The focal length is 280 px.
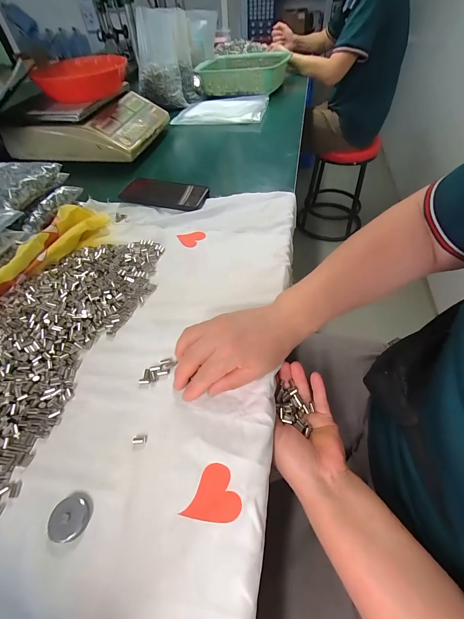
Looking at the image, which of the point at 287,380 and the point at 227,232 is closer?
the point at 287,380

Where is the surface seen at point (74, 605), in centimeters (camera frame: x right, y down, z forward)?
(-10.9, 20.5, 19.1)

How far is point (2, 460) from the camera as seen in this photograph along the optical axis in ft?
0.837

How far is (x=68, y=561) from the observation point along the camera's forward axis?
0.680ft

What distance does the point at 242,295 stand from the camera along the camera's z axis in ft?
1.206

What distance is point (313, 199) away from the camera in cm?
177.3

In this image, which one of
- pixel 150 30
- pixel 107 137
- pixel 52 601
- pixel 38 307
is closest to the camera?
pixel 52 601

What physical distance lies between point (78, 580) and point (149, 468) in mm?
81

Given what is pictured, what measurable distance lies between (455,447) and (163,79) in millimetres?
1081

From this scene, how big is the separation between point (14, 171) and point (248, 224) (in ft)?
1.237

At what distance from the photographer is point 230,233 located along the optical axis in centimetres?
44.8

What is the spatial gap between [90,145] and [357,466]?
0.797 metres

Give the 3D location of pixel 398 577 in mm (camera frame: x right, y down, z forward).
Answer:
(116, 186, 192)

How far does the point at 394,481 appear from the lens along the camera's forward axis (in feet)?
0.971

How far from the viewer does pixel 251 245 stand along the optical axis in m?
0.431

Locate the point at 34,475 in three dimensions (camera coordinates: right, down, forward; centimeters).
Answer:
(-17.8, 14.9, 24.8)

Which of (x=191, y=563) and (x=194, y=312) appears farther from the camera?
(x=194, y=312)

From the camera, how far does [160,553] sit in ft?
0.685

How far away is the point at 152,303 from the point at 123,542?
0.804 feet

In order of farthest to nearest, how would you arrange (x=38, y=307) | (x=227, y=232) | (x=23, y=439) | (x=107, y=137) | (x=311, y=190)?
(x=311, y=190), (x=107, y=137), (x=227, y=232), (x=38, y=307), (x=23, y=439)

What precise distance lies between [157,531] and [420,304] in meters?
0.501

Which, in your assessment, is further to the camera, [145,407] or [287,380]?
[287,380]

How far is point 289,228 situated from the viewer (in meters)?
0.452
